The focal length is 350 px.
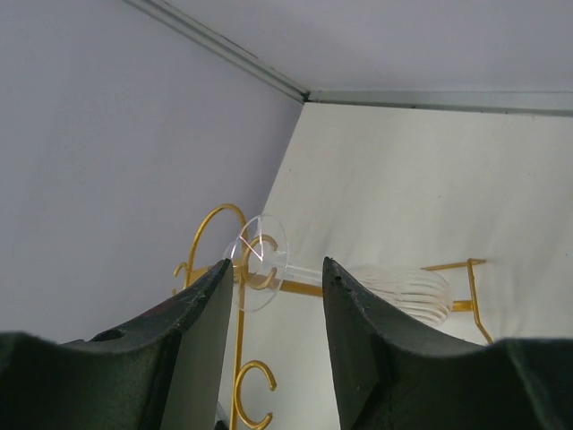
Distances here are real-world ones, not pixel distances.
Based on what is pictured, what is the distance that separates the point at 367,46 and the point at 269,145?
398mm

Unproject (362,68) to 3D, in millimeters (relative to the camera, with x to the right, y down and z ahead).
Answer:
(128, -252, 590)

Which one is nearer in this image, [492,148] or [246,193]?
[492,148]

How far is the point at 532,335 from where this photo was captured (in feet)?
1.21

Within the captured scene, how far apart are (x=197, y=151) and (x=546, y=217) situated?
638 millimetres

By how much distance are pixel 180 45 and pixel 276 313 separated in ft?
1.86

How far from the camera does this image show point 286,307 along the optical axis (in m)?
0.69

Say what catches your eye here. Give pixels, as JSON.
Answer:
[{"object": "clear wine glass", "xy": [261, 260]}]

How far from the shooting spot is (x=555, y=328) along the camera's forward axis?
0.36 metres

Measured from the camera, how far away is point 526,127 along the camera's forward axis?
0.43 m

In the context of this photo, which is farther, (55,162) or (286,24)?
(55,162)

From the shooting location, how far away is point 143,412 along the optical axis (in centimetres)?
5.8

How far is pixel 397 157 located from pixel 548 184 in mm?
220

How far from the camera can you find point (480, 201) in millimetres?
448

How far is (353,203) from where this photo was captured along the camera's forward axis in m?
0.62

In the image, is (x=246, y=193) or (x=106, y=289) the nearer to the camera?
(x=106, y=289)

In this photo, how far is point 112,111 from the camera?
0.66 meters

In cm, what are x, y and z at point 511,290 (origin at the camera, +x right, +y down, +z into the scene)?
(25.6, 8.3, 39.5)
